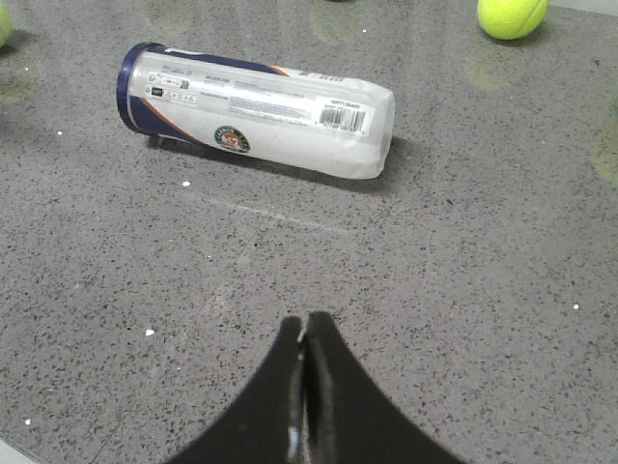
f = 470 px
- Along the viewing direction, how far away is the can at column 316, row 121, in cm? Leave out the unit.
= 34.3
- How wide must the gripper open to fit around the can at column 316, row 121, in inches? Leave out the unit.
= 2.8
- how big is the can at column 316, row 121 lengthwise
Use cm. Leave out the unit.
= 22.0
